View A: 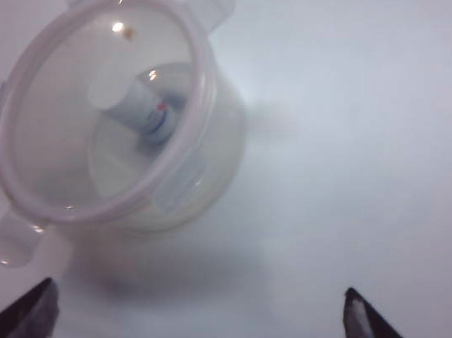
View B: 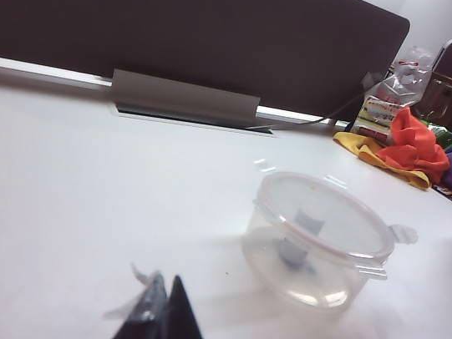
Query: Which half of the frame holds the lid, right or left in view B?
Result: right
